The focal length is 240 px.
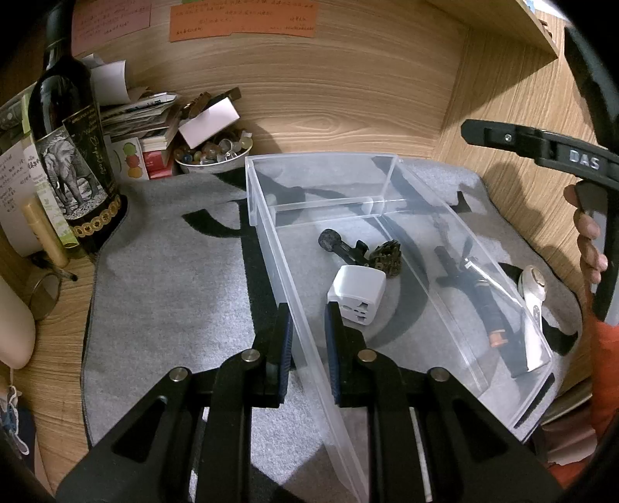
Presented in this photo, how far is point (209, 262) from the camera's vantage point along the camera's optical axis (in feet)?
0.661

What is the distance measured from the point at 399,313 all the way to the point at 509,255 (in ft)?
0.800

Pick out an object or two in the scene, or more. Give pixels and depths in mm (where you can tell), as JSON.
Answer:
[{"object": "white plug adapter", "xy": [357, 293], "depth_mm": 158}, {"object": "clear plastic bin", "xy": [391, 181]}]

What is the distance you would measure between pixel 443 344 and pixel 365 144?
0.377m

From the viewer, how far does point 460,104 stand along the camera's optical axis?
351mm

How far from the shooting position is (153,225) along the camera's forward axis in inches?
8.42

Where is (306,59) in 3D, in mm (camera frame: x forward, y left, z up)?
(270, 3, 286)

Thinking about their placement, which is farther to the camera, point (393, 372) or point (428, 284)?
point (428, 284)

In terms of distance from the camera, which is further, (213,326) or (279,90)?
(279,90)

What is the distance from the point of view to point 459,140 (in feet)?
1.272

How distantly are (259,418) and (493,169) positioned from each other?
1.661ft

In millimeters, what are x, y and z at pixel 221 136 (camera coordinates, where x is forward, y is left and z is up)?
(274, 117, 152)

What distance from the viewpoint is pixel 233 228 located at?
23.6cm

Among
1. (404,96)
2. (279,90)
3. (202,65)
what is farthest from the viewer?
(404,96)

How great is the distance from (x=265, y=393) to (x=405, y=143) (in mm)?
509

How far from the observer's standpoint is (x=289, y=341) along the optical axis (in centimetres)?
9.1

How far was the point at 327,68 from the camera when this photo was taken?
0.289 metres

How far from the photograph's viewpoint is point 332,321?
0.099 metres
